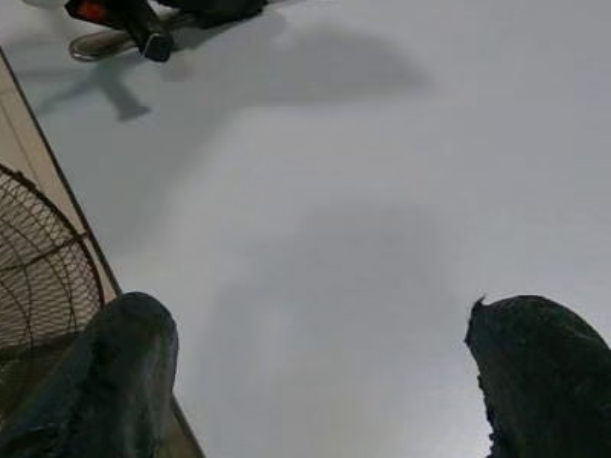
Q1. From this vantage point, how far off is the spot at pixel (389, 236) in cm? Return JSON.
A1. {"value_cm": 30.9}

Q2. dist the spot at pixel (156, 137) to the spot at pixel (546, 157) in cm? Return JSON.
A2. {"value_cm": 21.3}

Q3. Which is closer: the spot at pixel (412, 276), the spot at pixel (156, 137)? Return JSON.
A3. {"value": "spot at pixel (412, 276)"}

